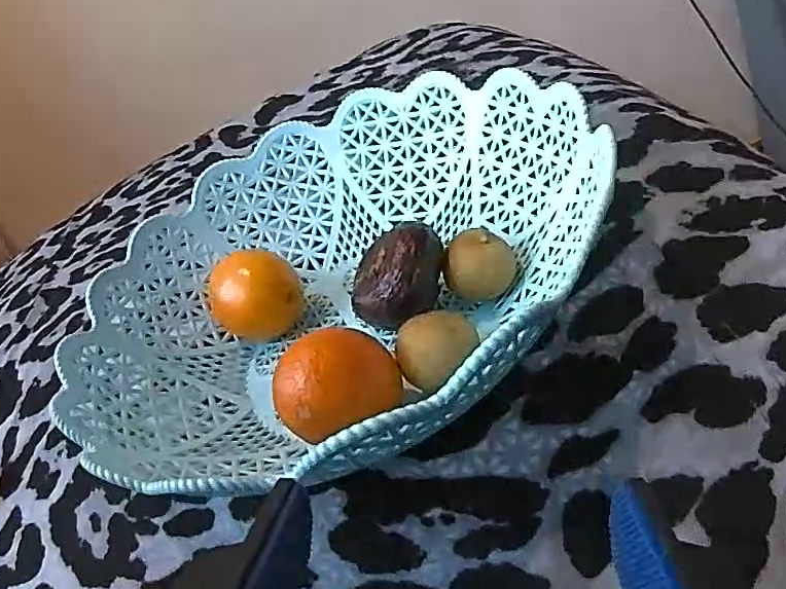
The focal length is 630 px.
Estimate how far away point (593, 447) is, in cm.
17.1
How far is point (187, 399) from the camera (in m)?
0.231
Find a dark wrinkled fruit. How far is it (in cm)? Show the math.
Location: (396, 284)
Edges: (390, 329), (405, 223)
Size in pixels = √((405 - 390)² + (329 - 223)²) = 107 px
Physical size ≈ 3.7 cm
Depth = focal length × physical size / size in pixels = 630 × 3.7 / 107 = 21.8 cm
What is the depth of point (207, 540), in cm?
19.5
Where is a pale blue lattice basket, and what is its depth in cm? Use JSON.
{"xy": [167, 404], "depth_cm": 22.1}
